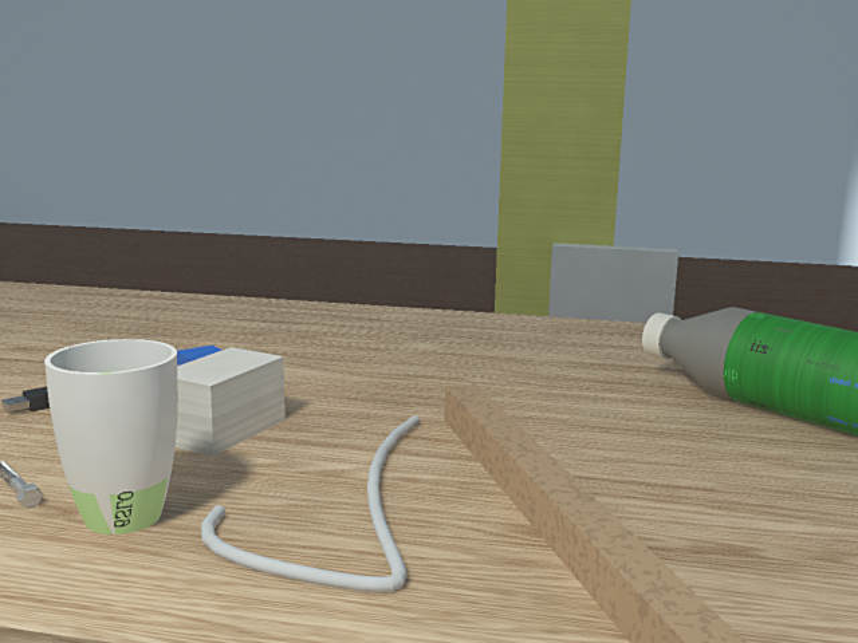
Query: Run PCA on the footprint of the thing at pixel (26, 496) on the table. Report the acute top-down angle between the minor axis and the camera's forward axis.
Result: Around 49 degrees.
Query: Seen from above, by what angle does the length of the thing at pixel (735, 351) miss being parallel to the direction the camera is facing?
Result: Around 41 degrees.
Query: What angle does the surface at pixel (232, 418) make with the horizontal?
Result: Around 90 degrees.
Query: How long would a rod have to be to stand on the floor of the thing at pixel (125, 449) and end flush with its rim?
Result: Around 2.8 inches.
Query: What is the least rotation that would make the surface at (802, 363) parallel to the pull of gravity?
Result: Around 24 degrees.
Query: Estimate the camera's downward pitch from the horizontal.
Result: Around 14 degrees.
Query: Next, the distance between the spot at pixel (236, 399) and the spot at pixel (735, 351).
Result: Around 11.5 inches.
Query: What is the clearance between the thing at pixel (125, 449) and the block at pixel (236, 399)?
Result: Around 1.9 inches.
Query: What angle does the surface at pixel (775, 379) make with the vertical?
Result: Around 2 degrees.
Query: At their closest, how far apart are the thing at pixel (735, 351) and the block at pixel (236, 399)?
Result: Around 9.6 inches.
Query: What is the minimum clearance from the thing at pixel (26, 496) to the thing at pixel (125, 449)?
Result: Around 0.9 inches.
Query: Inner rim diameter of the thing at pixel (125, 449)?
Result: Around 1.9 inches.
